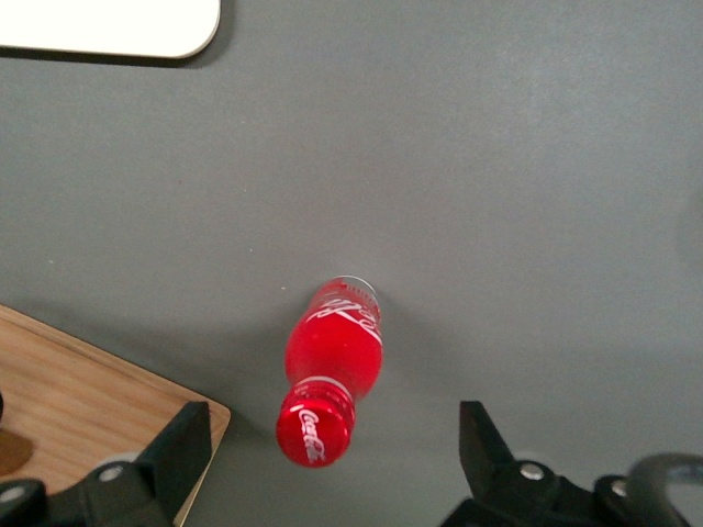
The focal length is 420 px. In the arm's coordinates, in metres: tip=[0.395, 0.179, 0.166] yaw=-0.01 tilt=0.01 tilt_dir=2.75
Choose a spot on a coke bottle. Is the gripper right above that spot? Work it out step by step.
Coke bottle: at (333, 350)
Where the gripper would land: (331, 399)
Gap right in the image ~ -0.002 m
Gap up in the image ~ 0.004 m
Image right, in the arm's axes = (cos(yaw), sin(yaw)) = (cos(-0.01), sin(-0.01)) = (1.000, -0.010)
Image up, in the arm's axes = (-sin(yaw), cos(yaw)) = (0.010, 1.000)
Move = gap right * image right + gap up * image up = -0.002 * (1.000, -0.010) + 0.004 * (0.010, 1.000) = (-0.002, 0.004) m
Goal = tip + move = (0.395, 0.179) + (-0.002, 0.004) = (0.393, 0.183) m
Distance to move = sqrt((-0.002)**2 + 0.004**2) = 0.004 m
Lined up (within 0.02 m)? 0.004 < 0.02, so yes
